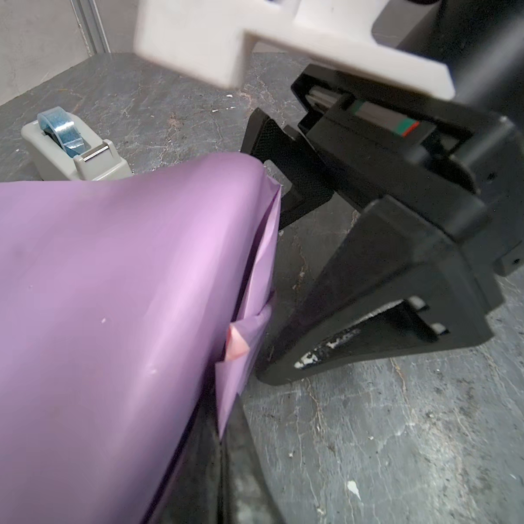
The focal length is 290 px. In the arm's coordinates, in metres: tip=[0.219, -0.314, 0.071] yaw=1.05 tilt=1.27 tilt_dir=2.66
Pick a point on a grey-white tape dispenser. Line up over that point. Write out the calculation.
Grey-white tape dispenser: at (74, 152)
Spot straight below the gripper: (218, 417)
Error right in the picture ≈ -0.139 m
Error up in the picture ≈ 0.229 m
Picture right, in the arm's axes = (cos(yaw), sin(yaw)) = (cos(1.05), sin(1.05)) = (0.498, 0.867)
Picture up, in the arm's axes = (-sin(yaw), cos(yaw)) = (-0.867, 0.498)
Move = error right × picture right + error up × picture up = -0.139 × (0.498, 0.867) + 0.229 × (-0.867, 0.498) = (-0.268, -0.006) m
New position = tip + move = (0.219, -0.314) + (-0.268, -0.006) = (-0.049, -0.320) m
Distance to move = √((-0.268)² + (-0.006)²) = 0.268 m
Already lined up (within 0.02 m)? 0.268 ≥ 0.02, so no
